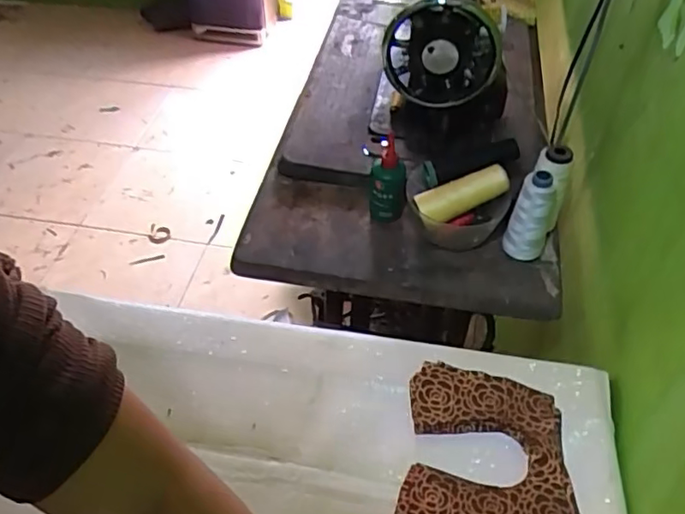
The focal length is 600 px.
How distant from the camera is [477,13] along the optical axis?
2.237ft

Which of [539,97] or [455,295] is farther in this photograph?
[539,97]

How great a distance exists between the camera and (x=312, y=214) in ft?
2.535

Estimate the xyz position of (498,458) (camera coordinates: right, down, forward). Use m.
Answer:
(0.139, 0.180, 0.539)

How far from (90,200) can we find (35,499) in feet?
5.198

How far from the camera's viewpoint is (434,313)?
1.080 meters

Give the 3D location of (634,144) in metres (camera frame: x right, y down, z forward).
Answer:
(0.320, -0.123, 0.660)

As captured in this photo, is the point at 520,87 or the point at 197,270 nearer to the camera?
the point at 520,87

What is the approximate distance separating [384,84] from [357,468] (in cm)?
60.7

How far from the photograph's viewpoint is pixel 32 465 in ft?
0.999

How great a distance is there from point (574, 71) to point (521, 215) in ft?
0.879

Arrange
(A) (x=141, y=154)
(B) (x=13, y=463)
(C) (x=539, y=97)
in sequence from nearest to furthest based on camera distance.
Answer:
1. (B) (x=13, y=463)
2. (C) (x=539, y=97)
3. (A) (x=141, y=154)

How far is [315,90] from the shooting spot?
938mm

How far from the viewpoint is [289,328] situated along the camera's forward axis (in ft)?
2.086

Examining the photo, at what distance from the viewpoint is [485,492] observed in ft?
1.691

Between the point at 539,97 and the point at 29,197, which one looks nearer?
the point at 539,97

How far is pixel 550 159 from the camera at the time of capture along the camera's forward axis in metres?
0.688

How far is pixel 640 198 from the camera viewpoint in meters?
0.642

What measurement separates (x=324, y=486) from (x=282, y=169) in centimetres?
43.9

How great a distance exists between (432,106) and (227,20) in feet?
6.246

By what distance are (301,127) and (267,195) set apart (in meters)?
0.155

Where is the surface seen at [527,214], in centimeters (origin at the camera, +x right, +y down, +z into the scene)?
(20.7, -4.7, 67.4)

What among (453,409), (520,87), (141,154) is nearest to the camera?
(453,409)
